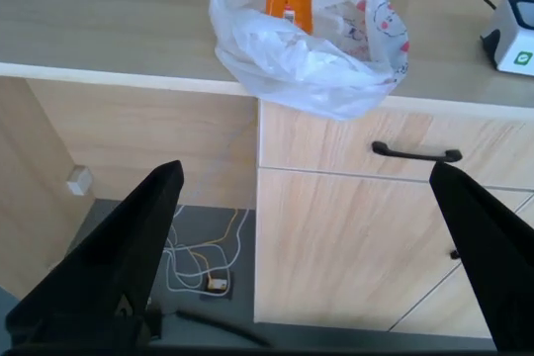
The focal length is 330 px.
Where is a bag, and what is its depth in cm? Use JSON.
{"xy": [326, 73], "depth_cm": 32.9}
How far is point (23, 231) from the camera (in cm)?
101.0
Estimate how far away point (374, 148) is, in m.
0.459
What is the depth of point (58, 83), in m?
0.954
